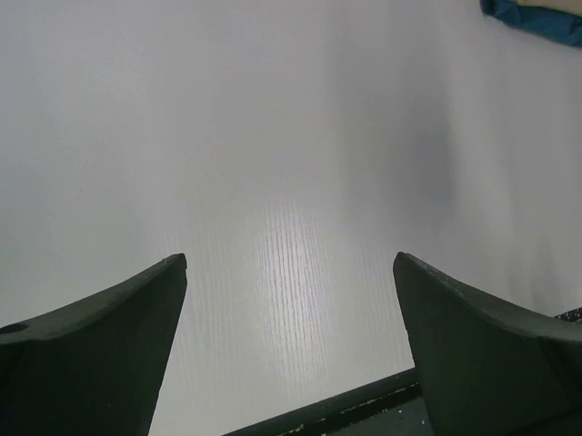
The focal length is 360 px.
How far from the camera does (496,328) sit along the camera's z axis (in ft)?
0.25

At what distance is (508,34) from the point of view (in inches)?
18.68

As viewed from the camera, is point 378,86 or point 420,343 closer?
point 420,343

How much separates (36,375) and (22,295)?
0.833 feet

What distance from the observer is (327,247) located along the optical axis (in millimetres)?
362

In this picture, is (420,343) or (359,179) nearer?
(420,343)

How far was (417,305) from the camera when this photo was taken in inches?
4.87

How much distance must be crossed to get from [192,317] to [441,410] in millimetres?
246

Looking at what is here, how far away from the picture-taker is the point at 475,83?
1.471 feet

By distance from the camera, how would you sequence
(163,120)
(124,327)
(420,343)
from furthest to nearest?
(163,120) > (420,343) > (124,327)

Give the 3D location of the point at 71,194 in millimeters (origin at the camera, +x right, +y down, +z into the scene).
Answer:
(-172, -21, 275)

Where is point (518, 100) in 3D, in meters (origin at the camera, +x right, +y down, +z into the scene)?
(0.313, -0.167, 0.478)

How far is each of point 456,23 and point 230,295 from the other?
0.43 m

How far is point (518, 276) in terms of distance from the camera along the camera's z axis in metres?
0.47

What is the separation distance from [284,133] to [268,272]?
13.6 centimetres

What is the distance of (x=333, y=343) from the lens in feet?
1.19

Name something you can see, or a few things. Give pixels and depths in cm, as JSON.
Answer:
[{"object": "blue t-shirt", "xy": [536, 18], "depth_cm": 46.8}]

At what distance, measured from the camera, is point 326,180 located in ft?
1.19
